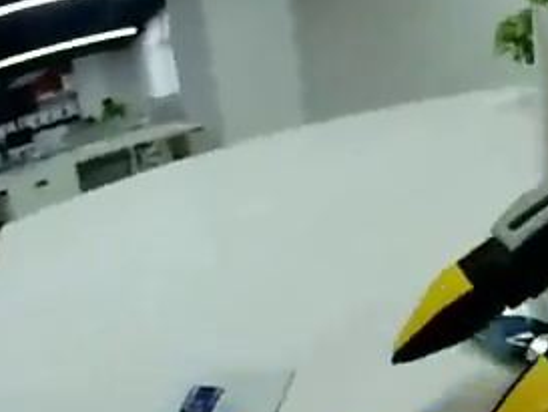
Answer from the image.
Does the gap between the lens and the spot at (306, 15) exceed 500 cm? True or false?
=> False
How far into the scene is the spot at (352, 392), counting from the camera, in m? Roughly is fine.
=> 0.19 m or so.
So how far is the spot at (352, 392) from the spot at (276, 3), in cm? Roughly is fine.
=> Approximately 298 cm.
